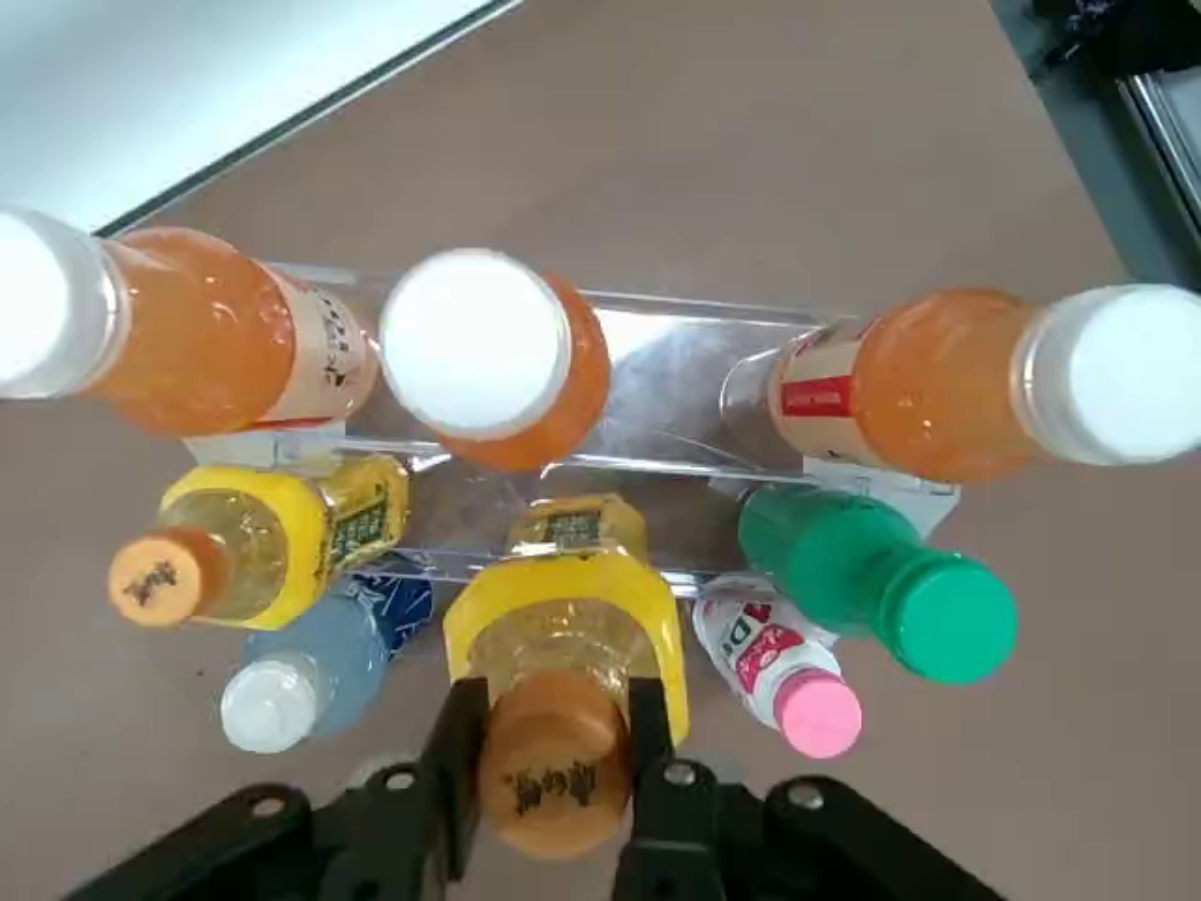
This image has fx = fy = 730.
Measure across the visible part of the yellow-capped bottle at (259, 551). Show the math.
Real size ~ 5.9 cm
Edge pixels: (255, 471), (264, 628)
Size in pixels = sqrt((264 - 255)**2 + (628 - 471)**2) = 157 px
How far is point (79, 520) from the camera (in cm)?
52.5
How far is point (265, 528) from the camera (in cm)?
25.7
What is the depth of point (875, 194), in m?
0.530
